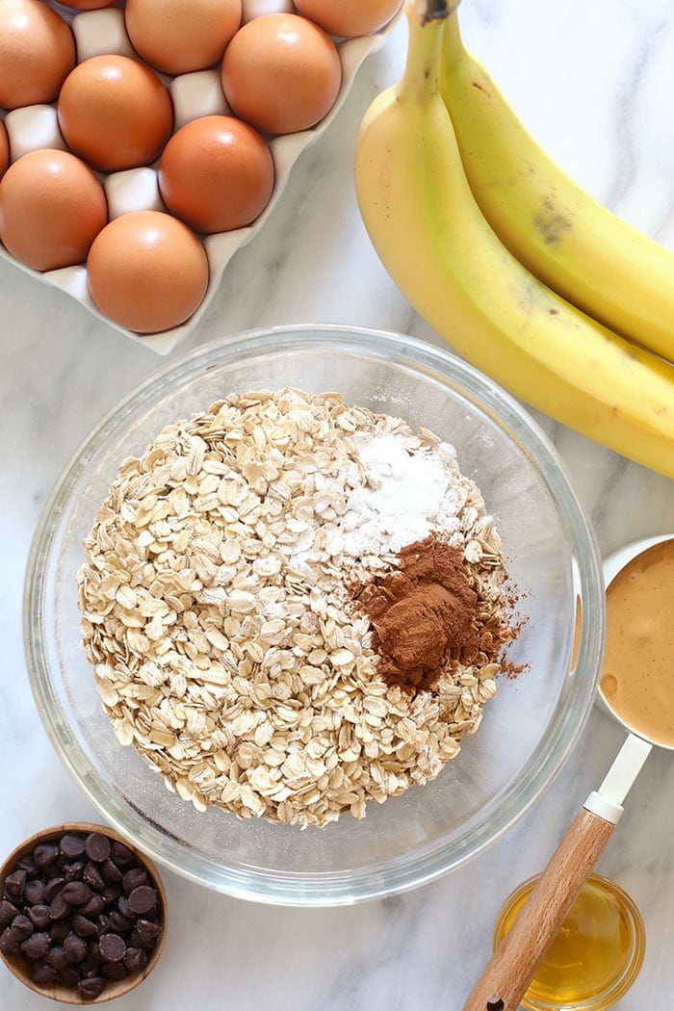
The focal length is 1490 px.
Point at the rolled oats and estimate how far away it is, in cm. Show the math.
Position in the image: (269, 610)
Endpoints: (218, 404), (324, 823)
Apparent size = √((324 - 218)² + (823 - 404)²) = 432 px
Physical size ≈ 15.7 cm
Distance from the camera = focal length · physical size / apparent size = 1490 · 15.7 / 432 = 54.2 cm
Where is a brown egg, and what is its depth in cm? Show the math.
Position in the image: (281, 73)
Endpoints: (247, 23), (313, 124)
Apparent size = √((313 - 247)² + (124 - 23)²) = 121 px
Physical size ≈ 4.5 cm
Distance from the camera = focal length · physical size / apparent size = 1490 · 4.5 / 121 = 55.4 cm
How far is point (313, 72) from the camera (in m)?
0.556
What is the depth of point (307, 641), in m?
0.531
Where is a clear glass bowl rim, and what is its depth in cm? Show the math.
Position in the image: (400, 866)
Endpoints: (253, 897), (407, 340)
Apparent size = √((407 - 253)² + (897 - 340)²) = 578 px
Physical size ≈ 21.9 cm
Distance from the camera = focal length · physical size / apparent size = 1490 · 21.9 / 578 = 56.5 cm
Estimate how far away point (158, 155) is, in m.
0.588
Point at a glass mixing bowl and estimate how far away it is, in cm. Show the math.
Position in the image: (509, 718)
Endpoints: (194, 880), (485, 378)
Apparent size = √((485 - 194)² + (880 - 378)²) = 580 px
Physical size ≈ 22.3 cm
Distance from the camera = focal length · physical size / apparent size = 1490 · 22.3 / 580 = 57.3 cm
